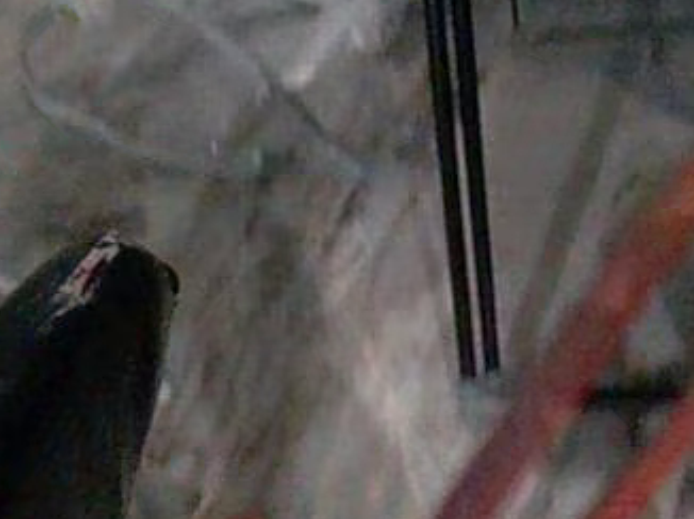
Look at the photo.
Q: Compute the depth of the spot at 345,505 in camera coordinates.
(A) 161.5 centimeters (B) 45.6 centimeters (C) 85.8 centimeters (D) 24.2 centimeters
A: (C) 85.8 centimeters
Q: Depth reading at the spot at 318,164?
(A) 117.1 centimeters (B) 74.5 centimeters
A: (A) 117.1 centimeters
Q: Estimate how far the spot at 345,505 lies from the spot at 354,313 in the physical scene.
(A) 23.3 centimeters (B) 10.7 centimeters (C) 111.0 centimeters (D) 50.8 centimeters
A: (A) 23.3 centimeters
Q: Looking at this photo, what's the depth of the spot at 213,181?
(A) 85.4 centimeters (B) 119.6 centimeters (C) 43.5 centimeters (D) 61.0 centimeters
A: (B) 119.6 centimeters
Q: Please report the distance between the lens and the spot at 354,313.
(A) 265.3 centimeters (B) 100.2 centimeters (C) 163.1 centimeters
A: (B) 100.2 centimeters
